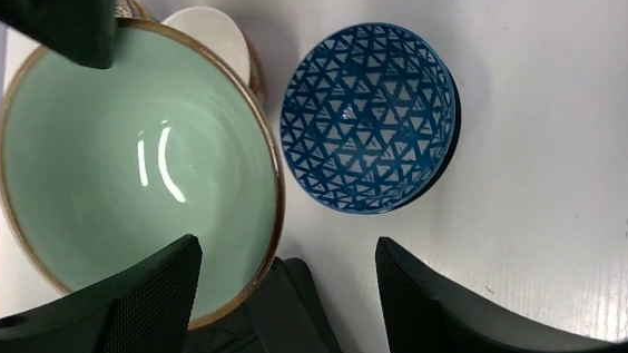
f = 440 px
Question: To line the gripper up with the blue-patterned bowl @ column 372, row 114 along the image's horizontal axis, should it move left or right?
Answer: Right

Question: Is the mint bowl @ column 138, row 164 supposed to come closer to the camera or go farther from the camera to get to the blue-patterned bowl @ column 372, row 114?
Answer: Farther

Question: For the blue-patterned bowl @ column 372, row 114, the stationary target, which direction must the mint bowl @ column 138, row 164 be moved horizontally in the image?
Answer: Right

